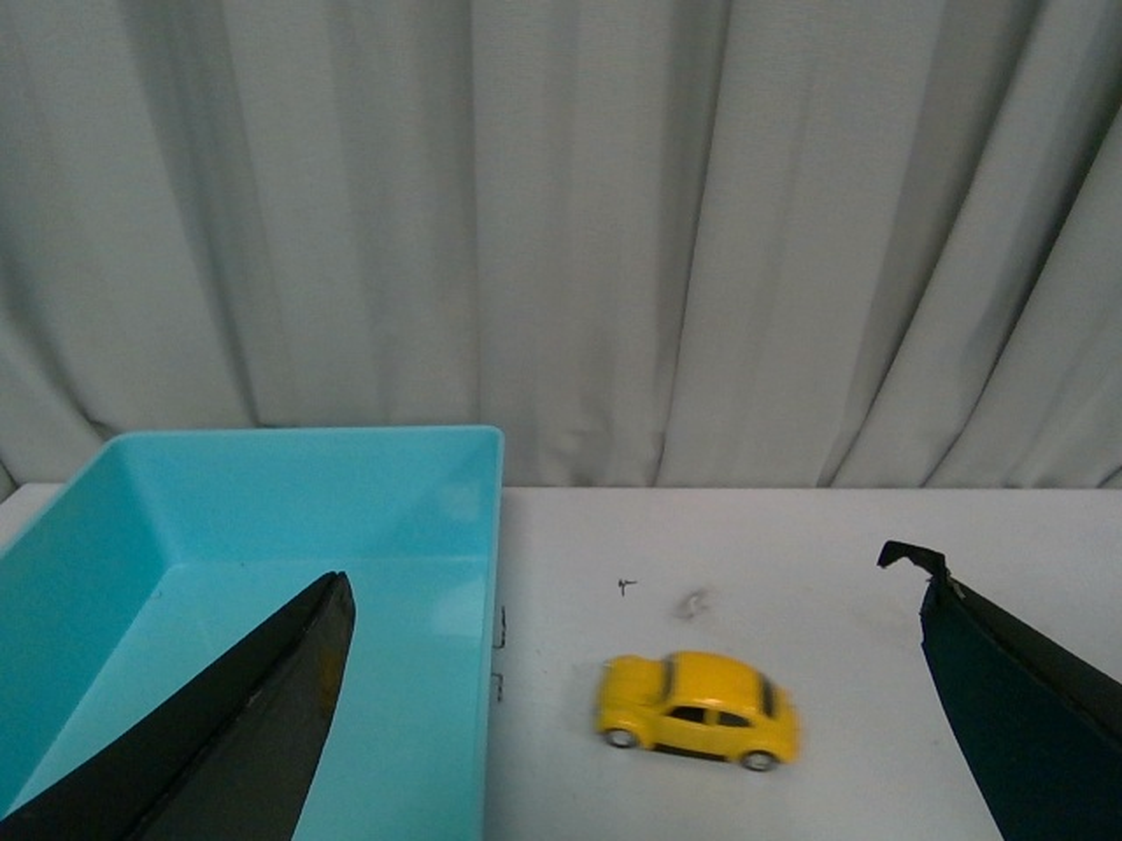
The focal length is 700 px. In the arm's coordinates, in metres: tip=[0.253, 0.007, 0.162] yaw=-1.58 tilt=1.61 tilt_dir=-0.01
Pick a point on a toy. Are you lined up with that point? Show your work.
Toy: pixel (698, 708)
Spot straight below the gripper: below the picture
Gap right in the picture ≈ 0.066 m
Gap up in the picture ≈ 0.167 m
Picture right, in the arm's axes = (cos(yaw), sin(yaw)) = (cos(-1.58), sin(-1.58)) = (-0.009, -1.000)
Picture up, in the arm's axes = (-sin(yaw), cos(yaw)) = (1.000, -0.009)
Move = gap right * picture right + gap up * picture up = 0.066 * (-0.009, -1.000) + 0.167 * (1.000, -0.009) = (0.166, -0.068) m
Target = tip + move = (0.253, 0.007) + (0.166, -0.068) = (0.419, -0.061) m
Distance to move = sqrt(0.166^2 + (-0.068)^2) = 0.179 m
Lined up (within 0.02 m)? 0.179 >= 0.02, so no
